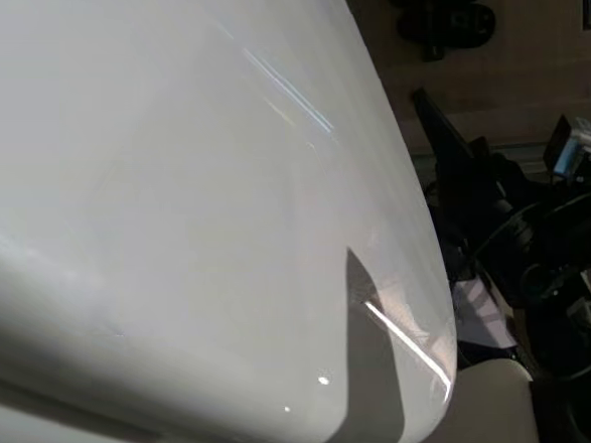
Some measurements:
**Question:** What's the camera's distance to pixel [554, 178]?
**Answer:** Approximately 495 millimeters

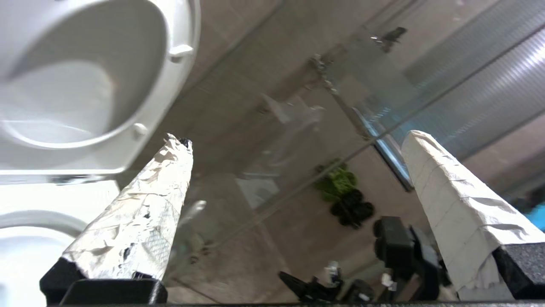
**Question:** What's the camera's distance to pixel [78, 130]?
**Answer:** Approximately 522 millimeters

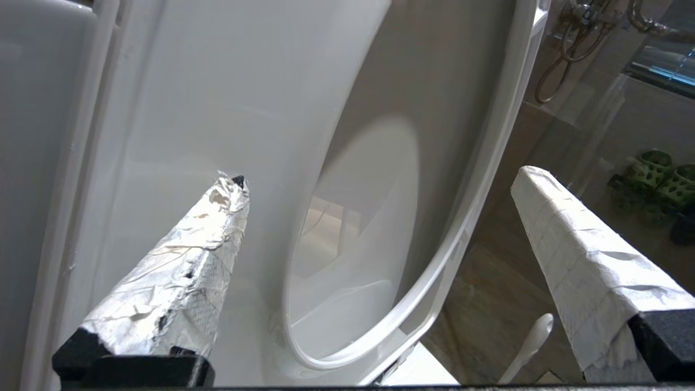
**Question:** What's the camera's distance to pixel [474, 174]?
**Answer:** Approximately 305 millimeters

